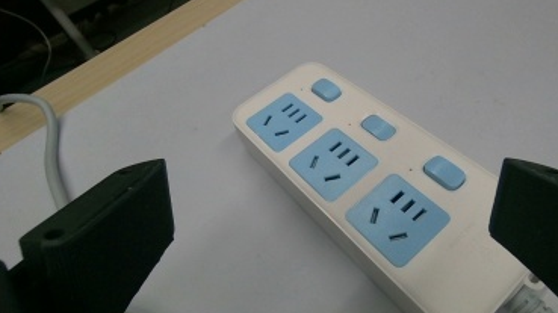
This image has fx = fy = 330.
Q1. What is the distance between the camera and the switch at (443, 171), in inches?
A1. The depth is 6.0 in.

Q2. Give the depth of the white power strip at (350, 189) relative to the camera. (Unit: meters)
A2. The camera is 0.158 m from the white power strip at (350, 189).

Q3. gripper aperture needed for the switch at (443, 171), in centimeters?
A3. Probably around 1.2 cm.

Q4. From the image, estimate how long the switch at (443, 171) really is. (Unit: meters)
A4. I make the switch at (443, 171) about 0.018 m.

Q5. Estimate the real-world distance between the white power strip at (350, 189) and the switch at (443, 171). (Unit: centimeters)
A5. 4.4 cm or so.

